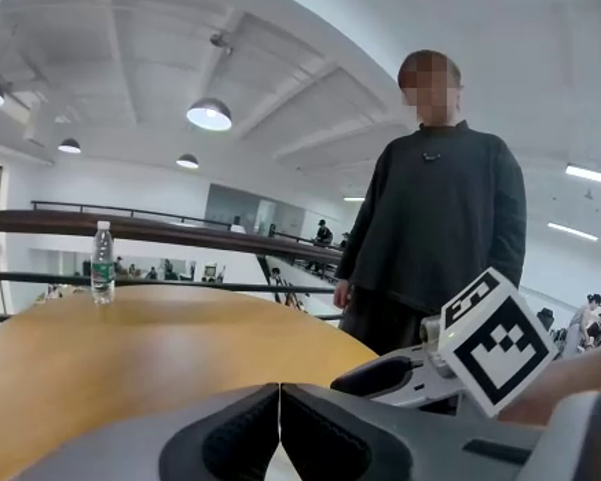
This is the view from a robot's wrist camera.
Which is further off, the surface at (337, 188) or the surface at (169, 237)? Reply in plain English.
The surface at (337, 188).
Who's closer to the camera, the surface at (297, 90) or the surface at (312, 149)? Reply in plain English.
It looks like the surface at (297, 90) is nearer.
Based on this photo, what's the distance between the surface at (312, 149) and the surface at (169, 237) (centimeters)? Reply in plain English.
My estimate is 551 cm.
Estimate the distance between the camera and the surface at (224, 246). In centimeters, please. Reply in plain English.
About 80 cm from the camera.
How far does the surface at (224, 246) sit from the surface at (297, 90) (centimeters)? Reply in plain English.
My estimate is 371 cm.
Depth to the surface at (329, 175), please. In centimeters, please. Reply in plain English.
The depth is 683 cm.
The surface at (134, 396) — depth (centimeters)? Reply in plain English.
It's roughly 20 cm from the lens.
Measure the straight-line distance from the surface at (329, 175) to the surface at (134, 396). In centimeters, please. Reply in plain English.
Roughly 714 cm in a straight line.
